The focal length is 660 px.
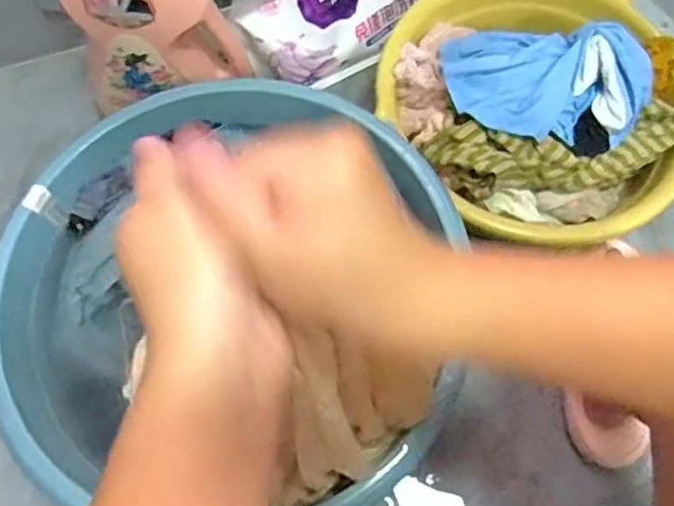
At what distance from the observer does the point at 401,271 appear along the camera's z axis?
255 millimetres

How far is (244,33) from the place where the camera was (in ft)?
2.644

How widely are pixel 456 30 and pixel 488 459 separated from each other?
0.509m

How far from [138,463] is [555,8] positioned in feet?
2.581

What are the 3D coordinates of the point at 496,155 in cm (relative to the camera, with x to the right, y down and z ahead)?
(16.3, -10.0, 66.0)

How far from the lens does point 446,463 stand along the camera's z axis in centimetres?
73.8

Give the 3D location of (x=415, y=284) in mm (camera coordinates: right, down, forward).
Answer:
(31, 12, 257)

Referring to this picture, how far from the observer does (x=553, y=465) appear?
713 millimetres

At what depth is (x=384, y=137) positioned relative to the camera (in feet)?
2.226

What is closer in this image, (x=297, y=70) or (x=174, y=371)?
(x=174, y=371)

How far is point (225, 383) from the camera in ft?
0.766

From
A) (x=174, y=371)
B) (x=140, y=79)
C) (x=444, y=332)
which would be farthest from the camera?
(x=140, y=79)

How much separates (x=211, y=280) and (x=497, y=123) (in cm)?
52.0

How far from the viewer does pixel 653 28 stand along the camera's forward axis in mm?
773

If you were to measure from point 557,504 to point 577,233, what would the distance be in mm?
286

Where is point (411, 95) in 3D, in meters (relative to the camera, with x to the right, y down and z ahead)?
(0.090, -0.189, 0.771)

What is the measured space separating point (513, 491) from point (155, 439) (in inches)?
23.09

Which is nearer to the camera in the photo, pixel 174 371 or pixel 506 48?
pixel 174 371

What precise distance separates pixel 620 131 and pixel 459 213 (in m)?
0.207

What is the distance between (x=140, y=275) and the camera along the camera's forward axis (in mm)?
249

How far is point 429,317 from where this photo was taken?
10.25 inches

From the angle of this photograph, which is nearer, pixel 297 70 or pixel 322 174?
pixel 322 174

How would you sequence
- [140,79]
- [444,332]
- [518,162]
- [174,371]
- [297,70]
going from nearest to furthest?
[174,371], [444,332], [518,162], [140,79], [297,70]
